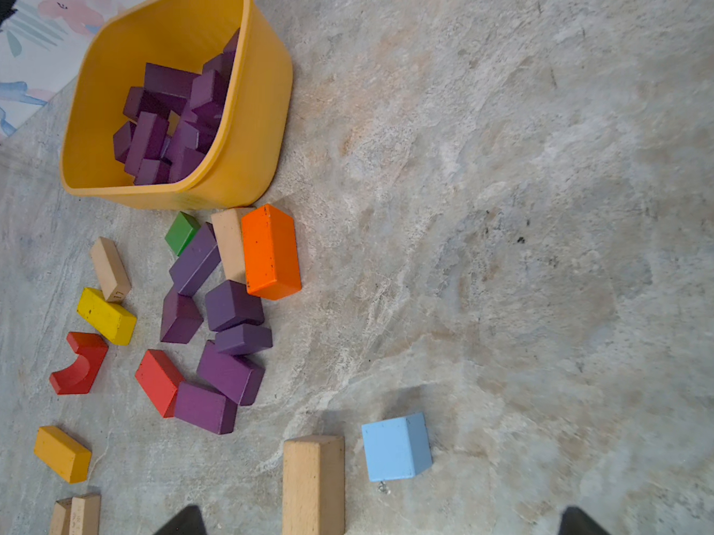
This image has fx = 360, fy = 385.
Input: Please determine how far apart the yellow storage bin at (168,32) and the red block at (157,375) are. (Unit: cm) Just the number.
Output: 31.1
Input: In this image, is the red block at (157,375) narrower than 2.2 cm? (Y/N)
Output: N
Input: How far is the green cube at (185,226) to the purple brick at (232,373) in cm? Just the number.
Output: 15.8
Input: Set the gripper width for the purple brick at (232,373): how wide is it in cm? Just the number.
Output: 3.4
